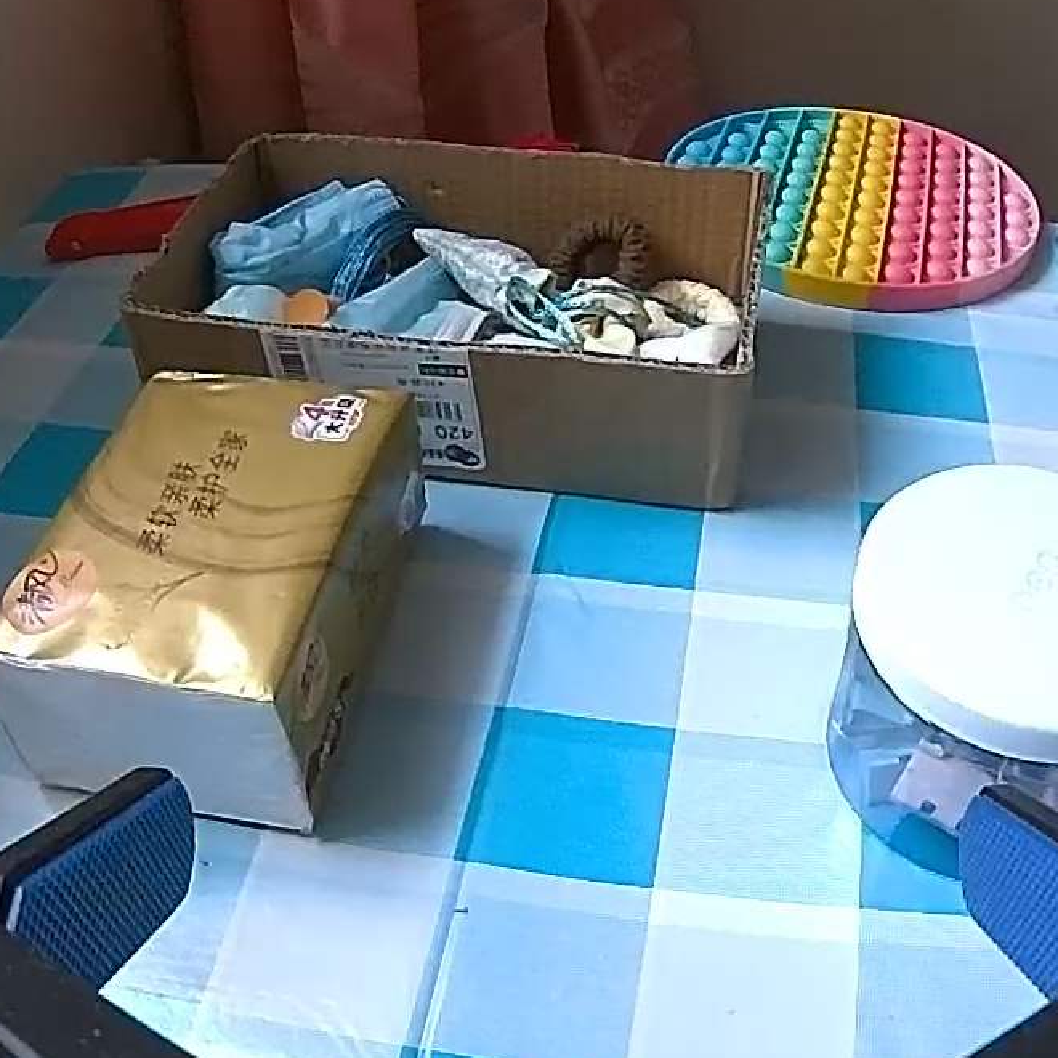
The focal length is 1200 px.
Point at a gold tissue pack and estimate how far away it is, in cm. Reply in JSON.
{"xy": [189, 616], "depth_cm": 30.3}
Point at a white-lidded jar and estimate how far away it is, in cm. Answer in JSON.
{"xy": [1026, 638], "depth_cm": 28.5}
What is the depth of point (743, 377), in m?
0.38
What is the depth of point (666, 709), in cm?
36.0
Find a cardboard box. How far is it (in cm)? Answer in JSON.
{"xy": [502, 414], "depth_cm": 40.9}
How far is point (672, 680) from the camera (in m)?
0.37
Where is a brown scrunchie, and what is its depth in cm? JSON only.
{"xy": [608, 247], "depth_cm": 49.6}
